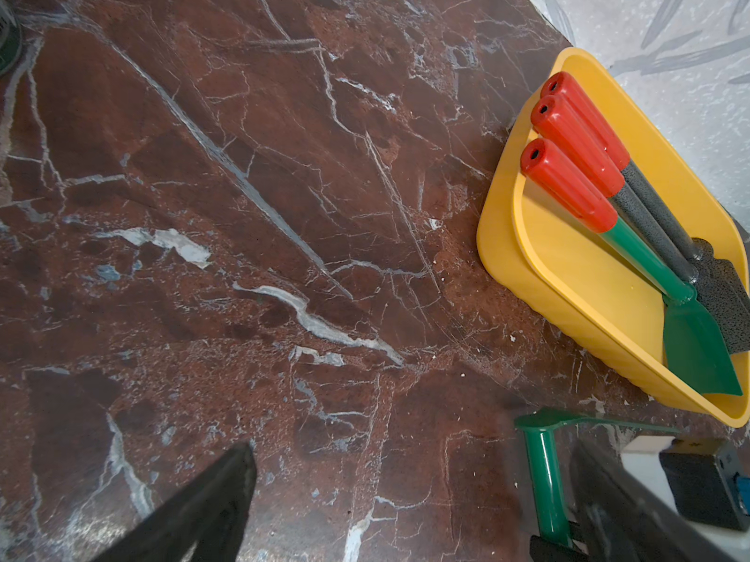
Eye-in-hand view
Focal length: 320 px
Which way should the yellow storage box at (590, 276) be pushed to move it toward the nearest side edge of the photo, left or right?
=> Right
If you kept only the pixel columns with index above width / 2, would the part of the yellow storage box at (590, 276) still be visible?
=> Yes
Where, right or left, would the red handle at (546, 165) be in a left-right mirrored copy of the picture?
=> Left
Suppose the picture is rotated 270 degrees counterclockwise. Is the red handle at (546, 165) then in the bottom or top half?
=> Bottom
